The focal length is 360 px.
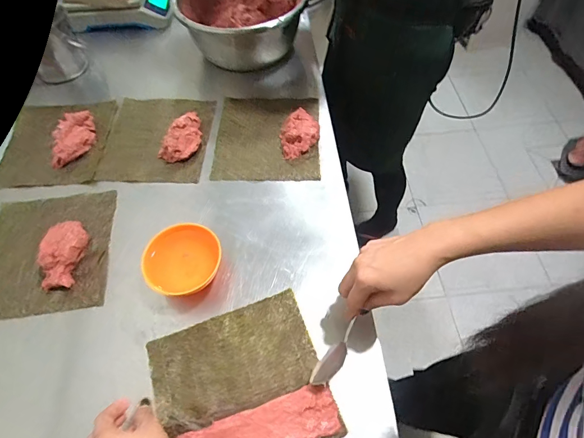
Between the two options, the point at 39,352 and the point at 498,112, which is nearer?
the point at 39,352

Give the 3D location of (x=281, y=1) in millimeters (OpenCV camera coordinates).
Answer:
(-23, -472, 790)

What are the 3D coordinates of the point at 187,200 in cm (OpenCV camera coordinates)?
(-16.8, -2.9, 58.3)

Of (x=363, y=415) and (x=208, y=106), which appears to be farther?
(x=208, y=106)

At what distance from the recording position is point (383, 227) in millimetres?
1414

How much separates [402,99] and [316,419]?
0.859m

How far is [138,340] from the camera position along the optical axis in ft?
1.579

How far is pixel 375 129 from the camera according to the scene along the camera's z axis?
1.146 meters

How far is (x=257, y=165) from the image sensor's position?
2.061 feet

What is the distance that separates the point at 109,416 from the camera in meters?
0.382

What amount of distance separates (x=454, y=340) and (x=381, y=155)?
64.6cm

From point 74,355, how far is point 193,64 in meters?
0.711

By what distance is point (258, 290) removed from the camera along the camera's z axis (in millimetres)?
511

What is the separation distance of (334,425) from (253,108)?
548 mm

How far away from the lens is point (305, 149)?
633mm

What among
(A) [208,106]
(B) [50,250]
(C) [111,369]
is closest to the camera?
(C) [111,369]

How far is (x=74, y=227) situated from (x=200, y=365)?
0.288m

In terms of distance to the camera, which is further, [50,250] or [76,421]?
[50,250]

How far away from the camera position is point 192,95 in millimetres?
926

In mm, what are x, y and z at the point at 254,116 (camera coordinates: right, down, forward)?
(-71, -195, 692)

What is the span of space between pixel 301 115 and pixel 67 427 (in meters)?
0.559

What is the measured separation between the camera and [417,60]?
86.3cm

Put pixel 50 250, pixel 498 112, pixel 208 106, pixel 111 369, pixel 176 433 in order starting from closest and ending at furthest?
1. pixel 176 433
2. pixel 111 369
3. pixel 50 250
4. pixel 208 106
5. pixel 498 112
